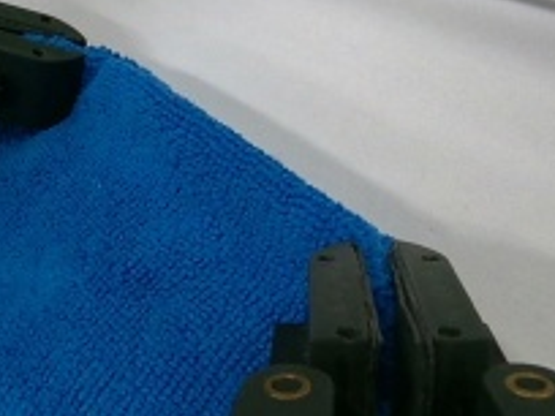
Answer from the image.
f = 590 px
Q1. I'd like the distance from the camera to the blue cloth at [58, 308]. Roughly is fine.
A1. 12 centimetres

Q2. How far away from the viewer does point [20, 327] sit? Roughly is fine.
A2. 12 centimetres

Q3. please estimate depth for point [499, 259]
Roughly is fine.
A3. 11 centimetres

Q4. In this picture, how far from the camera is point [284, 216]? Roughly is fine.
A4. 11 centimetres

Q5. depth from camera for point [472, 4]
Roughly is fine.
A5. 14 centimetres

